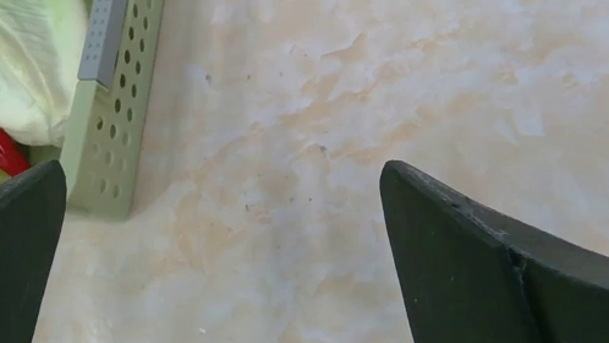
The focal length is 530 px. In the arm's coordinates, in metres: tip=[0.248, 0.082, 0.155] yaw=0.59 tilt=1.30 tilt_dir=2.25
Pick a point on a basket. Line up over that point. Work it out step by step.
Basket: pixel (110, 45)
Where the gripper would land: (308, 245)
Error right in the picture: about -0.078 m
Error up in the picture: about 0.086 m
Picture right, in the arm's axes = (cos(yaw), sin(yaw)) = (cos(0.59), sin(0.59)) = (0.831, 0.556)
Picture up, in the arm's axes = (-sin(yaw), cos(yaw)) = (-0.556, 0.831)
Move = error right * picture right + error up * picture up = -0.078 * (0.831, 0.556) + 0.086 * (-0.556, 0.831) = (-0.113, 0.028) m
Goal = tip + move = (0.248, 0.082) + (-0.113, 0.028) = (0.135, 0.110) m
Distance to move = sqrt((-0.113)^2 + 0.028^2) = 0.116 m
Lined up to begin with (within 0.02 m)? 0.116 >= 0.02, so no
